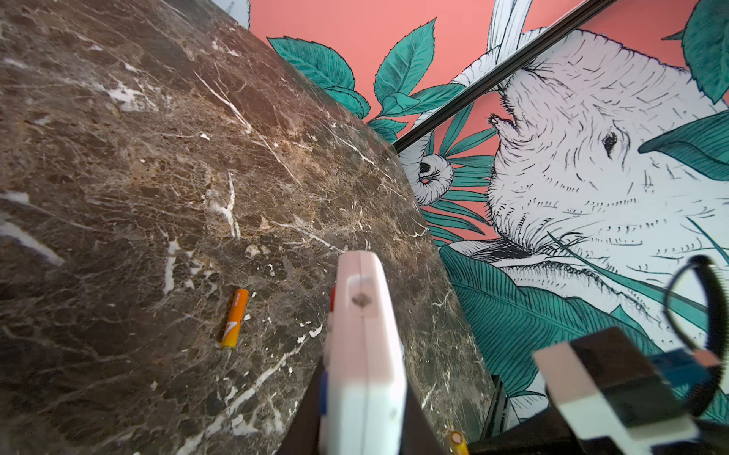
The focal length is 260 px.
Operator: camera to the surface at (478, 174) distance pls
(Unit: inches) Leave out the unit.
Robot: 30.9
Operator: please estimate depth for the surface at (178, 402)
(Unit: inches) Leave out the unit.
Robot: 6.3
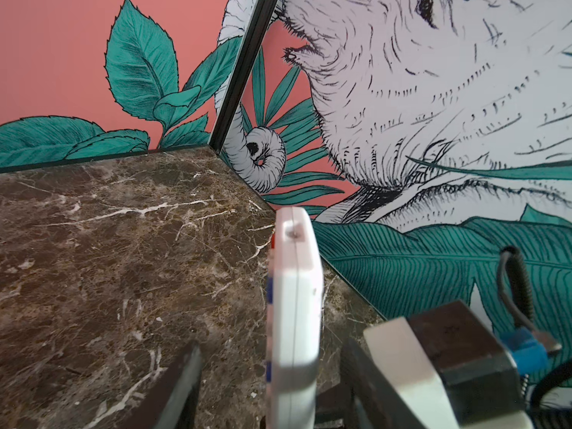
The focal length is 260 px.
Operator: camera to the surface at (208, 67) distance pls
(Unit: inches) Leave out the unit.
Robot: 23.4
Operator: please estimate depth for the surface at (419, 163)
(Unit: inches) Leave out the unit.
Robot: 20.7
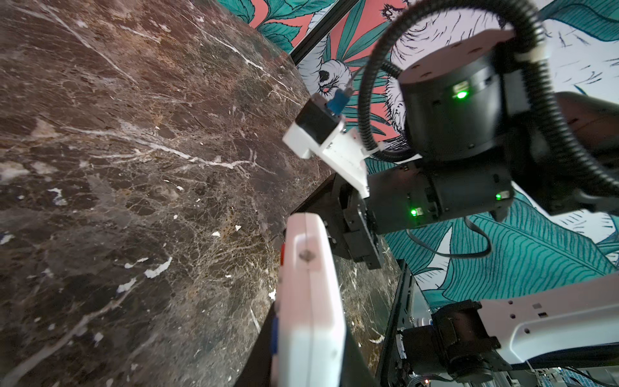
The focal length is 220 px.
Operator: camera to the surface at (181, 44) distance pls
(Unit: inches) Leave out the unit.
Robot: 12.3
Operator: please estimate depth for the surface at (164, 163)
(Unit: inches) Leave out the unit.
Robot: 8.3
